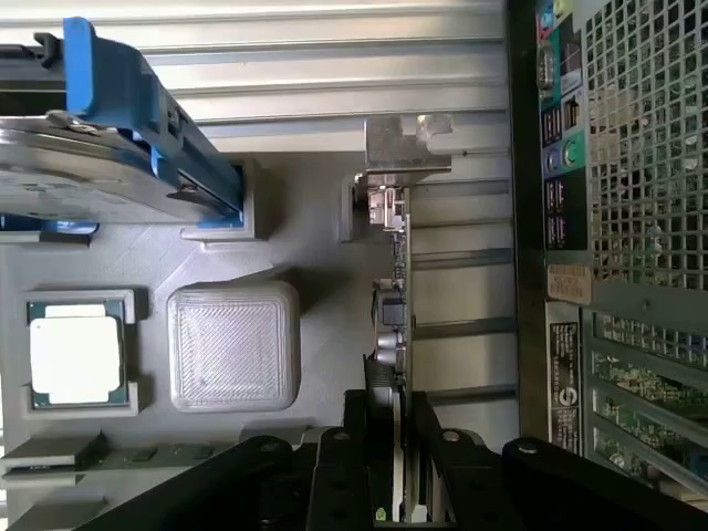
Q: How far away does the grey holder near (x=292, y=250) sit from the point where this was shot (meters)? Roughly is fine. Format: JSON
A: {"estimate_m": 0.24}
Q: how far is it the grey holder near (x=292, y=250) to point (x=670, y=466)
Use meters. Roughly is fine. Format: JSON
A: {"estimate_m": 0.24}
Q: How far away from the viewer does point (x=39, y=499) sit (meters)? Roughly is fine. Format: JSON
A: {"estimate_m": 0.22}
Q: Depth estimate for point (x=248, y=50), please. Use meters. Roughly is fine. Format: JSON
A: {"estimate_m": 0.24}
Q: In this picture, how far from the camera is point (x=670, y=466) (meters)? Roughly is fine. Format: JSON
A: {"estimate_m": 0.23}
